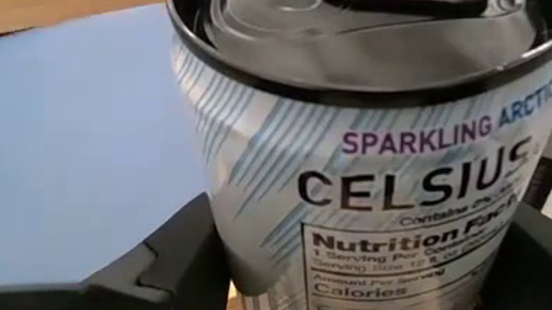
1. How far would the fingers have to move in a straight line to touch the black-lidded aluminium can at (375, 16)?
0.05 m from the fingertips.
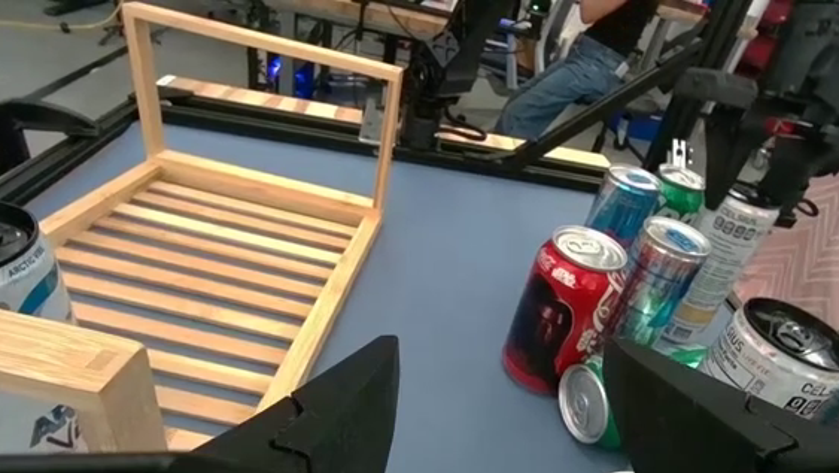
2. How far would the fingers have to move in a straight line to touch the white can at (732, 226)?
0.37 m from the fingertips.
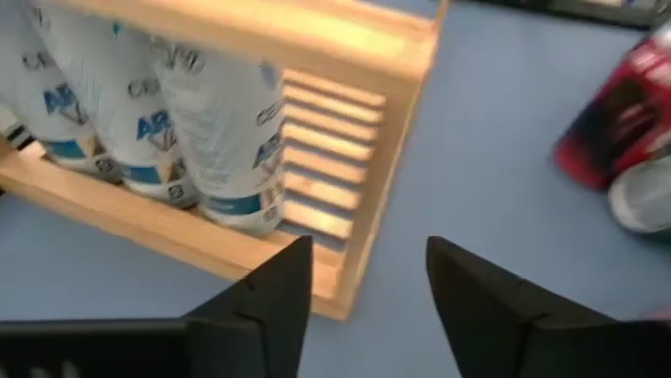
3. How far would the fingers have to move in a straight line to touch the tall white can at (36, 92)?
0.20 m from the fingertips.
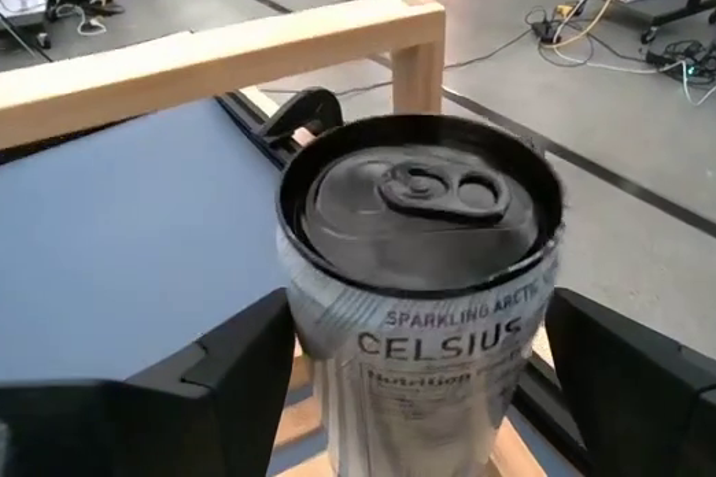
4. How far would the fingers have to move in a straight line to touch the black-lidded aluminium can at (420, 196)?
0.03 m from the fingertips.
